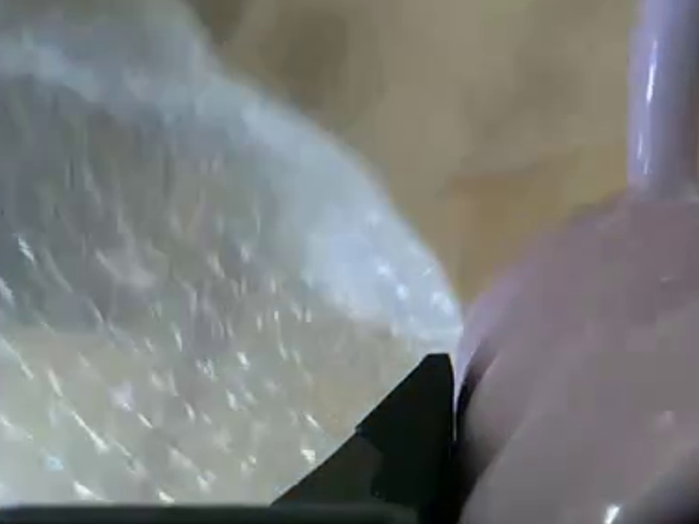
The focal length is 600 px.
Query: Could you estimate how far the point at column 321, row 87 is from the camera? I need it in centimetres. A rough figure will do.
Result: 32
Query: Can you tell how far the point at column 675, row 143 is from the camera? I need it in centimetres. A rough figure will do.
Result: 10
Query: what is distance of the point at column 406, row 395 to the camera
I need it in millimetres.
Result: 86
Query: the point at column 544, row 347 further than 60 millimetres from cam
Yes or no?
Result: yes
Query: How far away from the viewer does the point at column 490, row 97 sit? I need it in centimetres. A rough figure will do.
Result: 29
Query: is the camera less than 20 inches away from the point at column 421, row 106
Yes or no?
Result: yes
